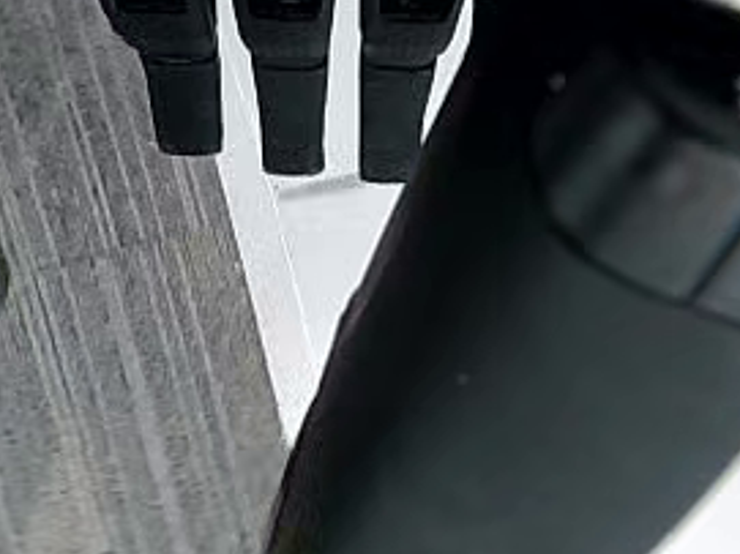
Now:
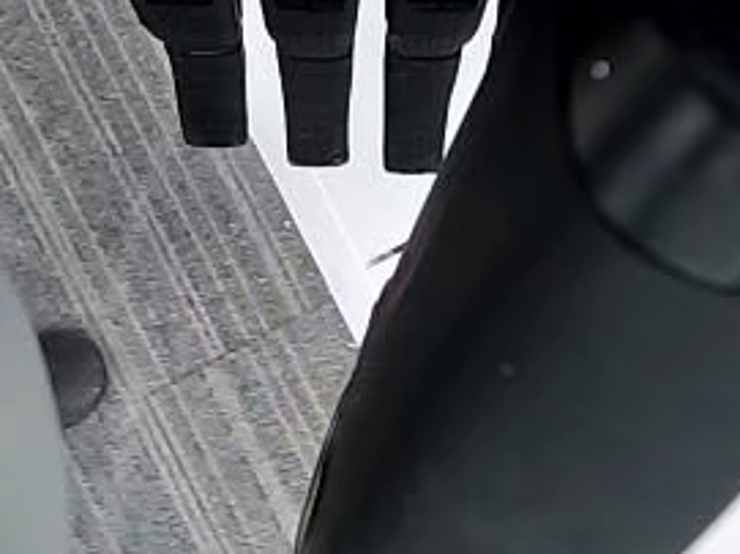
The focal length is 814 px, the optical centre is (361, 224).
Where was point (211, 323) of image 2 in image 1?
[111, 216]
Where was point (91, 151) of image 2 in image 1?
[26, 20]
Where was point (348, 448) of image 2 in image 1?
on the gripper
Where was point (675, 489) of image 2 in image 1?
on the gripper
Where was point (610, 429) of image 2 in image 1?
on the gripper
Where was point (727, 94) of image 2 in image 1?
on the gripper
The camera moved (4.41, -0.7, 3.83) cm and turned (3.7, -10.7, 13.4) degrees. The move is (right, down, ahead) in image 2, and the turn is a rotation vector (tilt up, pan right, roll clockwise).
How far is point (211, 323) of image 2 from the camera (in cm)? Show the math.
In image 1: (111, 216)
Lens distortion: small
Corrected for the turn = (111, 216) rotated by (-3.7, 10.7, -13.4) degrees = (279, 306)
Parallax in x = 279 - 211 = 68 px
Pixels from centre = 279 - 361 = -82 px
Depth = (focal length · move right - pixels from centre · move ahead) / parallax = (814 · 4.41 - (-82) · 3.83) / 68 = (3589.74 - (-314.06)) / 68 = 3903.8 / 68 = 57.4 cm
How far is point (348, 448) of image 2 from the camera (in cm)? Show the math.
In image 1: it moves with the camera, so can't triangulate
Depth by eye ≈ 6.8 cm
